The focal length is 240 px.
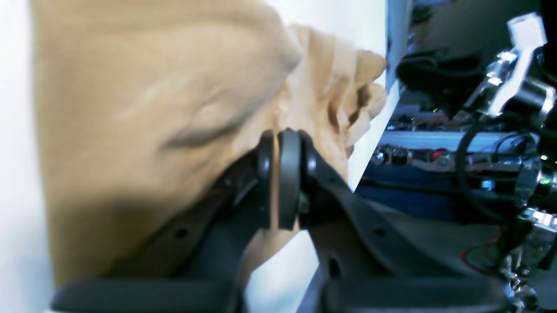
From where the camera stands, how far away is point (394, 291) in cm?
4.0

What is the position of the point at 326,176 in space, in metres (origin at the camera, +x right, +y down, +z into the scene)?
(0.017, 0.007, 0.091)

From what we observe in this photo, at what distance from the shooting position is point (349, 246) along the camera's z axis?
68 mm

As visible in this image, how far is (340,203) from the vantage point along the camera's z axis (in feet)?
0.248

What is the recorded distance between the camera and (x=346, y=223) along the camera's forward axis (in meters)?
0.071

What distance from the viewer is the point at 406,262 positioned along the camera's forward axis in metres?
0.055

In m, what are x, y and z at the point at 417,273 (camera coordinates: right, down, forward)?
(0.030, 0.026, 0.053)

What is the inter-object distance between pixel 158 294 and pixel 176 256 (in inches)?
0.70

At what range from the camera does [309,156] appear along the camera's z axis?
97 mm

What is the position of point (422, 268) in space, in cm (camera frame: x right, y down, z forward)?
(3.2, 2.5, 5.4)

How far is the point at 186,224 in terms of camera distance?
67 millimetres

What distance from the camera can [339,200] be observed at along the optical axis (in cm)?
7.6

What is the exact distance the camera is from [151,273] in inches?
2.01
